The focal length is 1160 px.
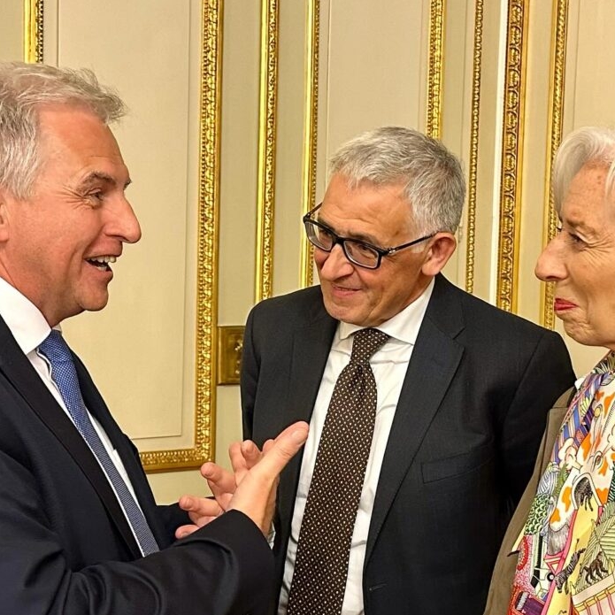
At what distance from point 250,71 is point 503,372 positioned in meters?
1.89

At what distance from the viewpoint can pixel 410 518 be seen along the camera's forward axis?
88.5 inches

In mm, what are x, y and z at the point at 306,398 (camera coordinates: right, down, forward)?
(-2, 191, 2418)

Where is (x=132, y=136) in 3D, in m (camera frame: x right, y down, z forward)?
(-0.54, -0.53, 3.61)

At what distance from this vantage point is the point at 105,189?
182 centimetres

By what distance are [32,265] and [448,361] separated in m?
0.94

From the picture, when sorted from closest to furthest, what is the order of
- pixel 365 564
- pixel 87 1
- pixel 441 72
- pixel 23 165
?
pixel 23 165, pixel 365 564, pixel 87 1, pixel 441 72

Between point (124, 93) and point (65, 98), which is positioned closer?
point (65, 98)

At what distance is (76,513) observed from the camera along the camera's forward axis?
161cm

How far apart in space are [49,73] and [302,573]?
1.07 m

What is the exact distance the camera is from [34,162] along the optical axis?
1717mm

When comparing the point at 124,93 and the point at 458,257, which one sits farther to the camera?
the point at 458,257

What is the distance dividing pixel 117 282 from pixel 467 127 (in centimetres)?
171

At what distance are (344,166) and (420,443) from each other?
59 centimetres

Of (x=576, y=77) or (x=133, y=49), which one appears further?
(x=576, y=77)

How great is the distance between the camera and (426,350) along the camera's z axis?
7.74ft

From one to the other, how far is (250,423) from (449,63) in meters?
2.30

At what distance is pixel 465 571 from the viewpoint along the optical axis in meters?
2.29

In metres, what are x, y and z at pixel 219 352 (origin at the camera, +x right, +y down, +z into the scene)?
(-0.29, 0.15, 3.90)

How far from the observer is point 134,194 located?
364cm

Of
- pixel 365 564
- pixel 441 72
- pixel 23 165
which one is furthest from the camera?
pixel 441 72

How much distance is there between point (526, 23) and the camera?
4.66m

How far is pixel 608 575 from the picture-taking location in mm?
1669
